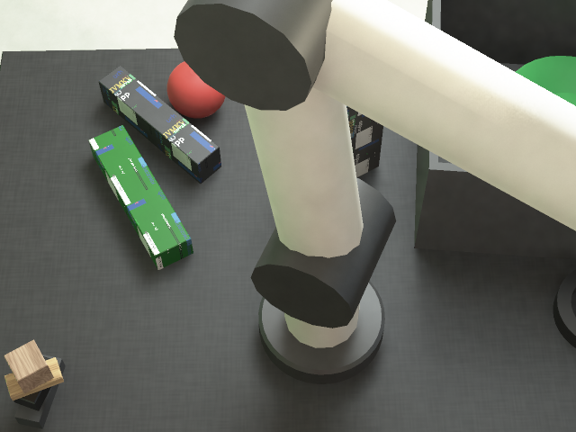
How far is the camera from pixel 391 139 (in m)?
1.36

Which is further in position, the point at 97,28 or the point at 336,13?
the point at 97,28

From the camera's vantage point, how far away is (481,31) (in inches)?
53.89

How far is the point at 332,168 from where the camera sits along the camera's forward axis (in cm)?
90.2

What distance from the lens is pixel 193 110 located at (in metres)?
1.34

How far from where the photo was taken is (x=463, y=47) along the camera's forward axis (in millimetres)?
785

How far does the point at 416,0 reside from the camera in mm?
2724

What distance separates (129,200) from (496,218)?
16.94 inches

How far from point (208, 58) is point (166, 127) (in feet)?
1.80

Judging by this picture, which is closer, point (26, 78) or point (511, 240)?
point (511, 240)

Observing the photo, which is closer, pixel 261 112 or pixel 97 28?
pixel 261 112

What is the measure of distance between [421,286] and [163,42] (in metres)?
1.57

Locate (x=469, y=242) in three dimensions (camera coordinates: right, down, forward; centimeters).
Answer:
(21.3, 3.1, 125.5)

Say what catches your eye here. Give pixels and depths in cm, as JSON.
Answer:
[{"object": "box", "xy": [160, 124], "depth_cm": 132.0}]

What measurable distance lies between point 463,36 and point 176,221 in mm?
448

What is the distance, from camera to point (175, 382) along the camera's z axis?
1.19 metres

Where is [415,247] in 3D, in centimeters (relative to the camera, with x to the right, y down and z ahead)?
(15.2, 3.8, 127.7)

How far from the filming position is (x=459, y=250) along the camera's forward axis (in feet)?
4.18
